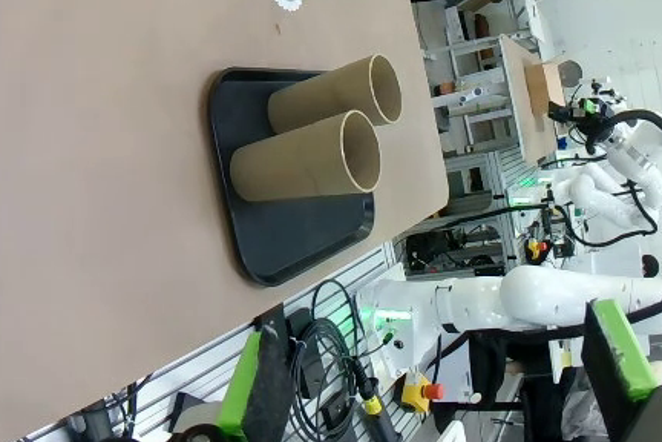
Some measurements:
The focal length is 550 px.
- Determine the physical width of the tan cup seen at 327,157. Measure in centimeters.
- 7.3 cm, roughly.
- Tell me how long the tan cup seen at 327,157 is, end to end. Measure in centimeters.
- About 17.2 cm.
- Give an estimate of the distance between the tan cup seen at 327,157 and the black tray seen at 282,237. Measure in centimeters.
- roughly 18.1 cm
